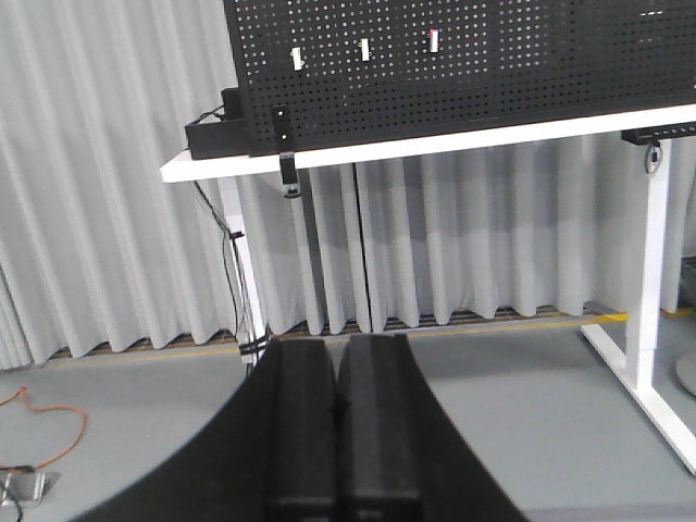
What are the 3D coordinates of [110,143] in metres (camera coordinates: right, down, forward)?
(-0.758, -0.322, 1.815)

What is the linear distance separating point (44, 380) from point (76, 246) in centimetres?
49.8

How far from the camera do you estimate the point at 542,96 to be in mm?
1031

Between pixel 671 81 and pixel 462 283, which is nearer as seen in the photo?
pixel 671 81

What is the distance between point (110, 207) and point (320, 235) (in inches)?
29.25

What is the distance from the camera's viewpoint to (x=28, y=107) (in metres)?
1.796

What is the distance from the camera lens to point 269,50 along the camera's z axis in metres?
1.009

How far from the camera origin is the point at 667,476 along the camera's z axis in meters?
1.244

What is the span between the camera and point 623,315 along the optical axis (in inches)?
75.29

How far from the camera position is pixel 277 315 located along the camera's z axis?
78.39 inches

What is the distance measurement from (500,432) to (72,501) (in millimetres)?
1123

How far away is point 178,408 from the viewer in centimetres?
170.2

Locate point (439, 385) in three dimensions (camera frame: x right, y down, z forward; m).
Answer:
(0.316, 0.448, 1.653)

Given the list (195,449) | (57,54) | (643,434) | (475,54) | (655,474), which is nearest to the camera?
(195,449)

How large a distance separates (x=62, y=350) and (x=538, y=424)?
1726mm

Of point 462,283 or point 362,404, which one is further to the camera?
point 462,283

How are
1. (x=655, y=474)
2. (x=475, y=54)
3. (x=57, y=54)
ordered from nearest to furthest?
(x=475, y=54), (x=655, y=474), (x=57, y=54)

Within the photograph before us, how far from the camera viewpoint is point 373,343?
4.28 inches

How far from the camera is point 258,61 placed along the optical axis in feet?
3.329

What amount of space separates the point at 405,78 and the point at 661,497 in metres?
1.066

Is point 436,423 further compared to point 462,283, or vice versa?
point 462,283

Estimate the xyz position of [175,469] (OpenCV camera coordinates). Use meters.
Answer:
(-0.022, 0.031, 0.073)

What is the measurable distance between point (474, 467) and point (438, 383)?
167.1cm
